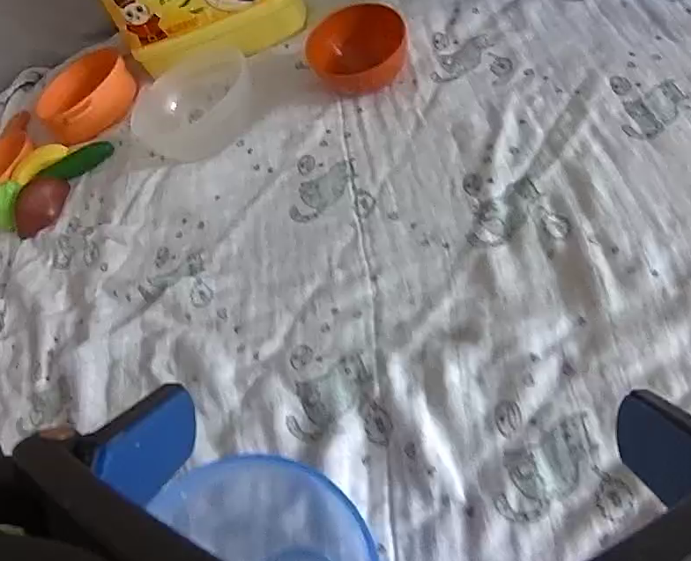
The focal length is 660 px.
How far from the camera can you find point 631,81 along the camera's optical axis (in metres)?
0.33

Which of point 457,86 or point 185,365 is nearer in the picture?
point 185,365

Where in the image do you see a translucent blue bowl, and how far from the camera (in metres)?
(262, 503), 0.270 metres

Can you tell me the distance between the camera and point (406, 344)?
0.29 metres

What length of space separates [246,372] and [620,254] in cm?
18.3

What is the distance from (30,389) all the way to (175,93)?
0.746 ft

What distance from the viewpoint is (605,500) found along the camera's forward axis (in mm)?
216

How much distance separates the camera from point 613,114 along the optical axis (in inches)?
12.58

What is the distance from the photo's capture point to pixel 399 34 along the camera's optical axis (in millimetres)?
390

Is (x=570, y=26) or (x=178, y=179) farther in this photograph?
(x=178, y=179)

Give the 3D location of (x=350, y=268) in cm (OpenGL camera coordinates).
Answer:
(0.2, 0.6, -33.0)

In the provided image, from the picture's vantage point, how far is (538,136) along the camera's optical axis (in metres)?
0.33

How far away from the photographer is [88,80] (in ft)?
1.80

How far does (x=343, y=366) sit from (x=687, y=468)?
20.8cm

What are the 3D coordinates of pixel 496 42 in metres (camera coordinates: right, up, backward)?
(0.095, 0.151, -0.390)

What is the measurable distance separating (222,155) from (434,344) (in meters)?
0.21

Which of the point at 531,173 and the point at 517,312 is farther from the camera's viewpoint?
the point at 531,173

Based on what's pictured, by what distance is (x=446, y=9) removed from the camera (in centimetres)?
41.8
